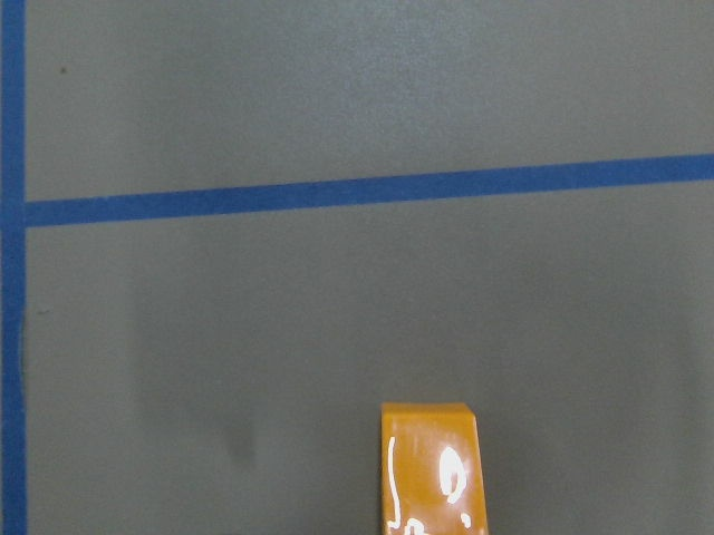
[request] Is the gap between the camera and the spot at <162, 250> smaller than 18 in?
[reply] yes
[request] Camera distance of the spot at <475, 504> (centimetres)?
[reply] 15.6 cm
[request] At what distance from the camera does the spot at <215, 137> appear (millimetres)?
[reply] 200 mm
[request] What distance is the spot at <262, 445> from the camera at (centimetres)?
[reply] 19.2 cm
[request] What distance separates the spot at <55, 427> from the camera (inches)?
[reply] 7.7 in
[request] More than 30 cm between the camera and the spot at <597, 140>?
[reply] no
